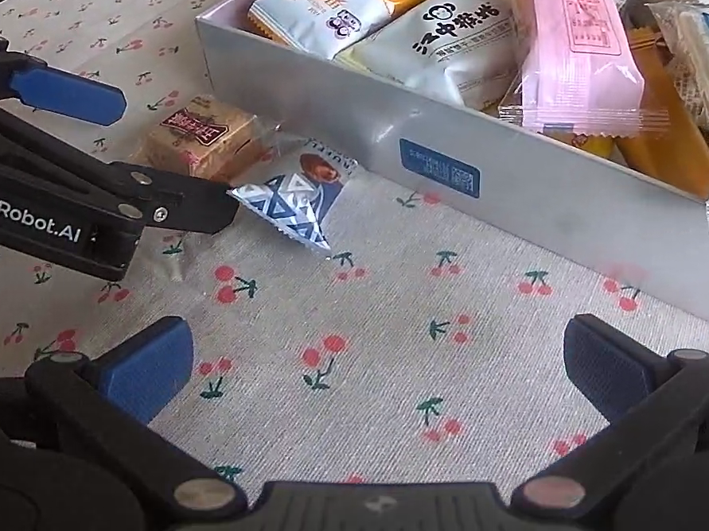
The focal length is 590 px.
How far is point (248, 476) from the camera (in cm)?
14.1
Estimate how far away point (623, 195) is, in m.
0.16
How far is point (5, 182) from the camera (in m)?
0.13
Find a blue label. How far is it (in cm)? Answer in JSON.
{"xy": [424, 161], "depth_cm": 20.7}
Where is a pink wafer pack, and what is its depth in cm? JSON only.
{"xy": [579, 75], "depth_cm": 17.4}
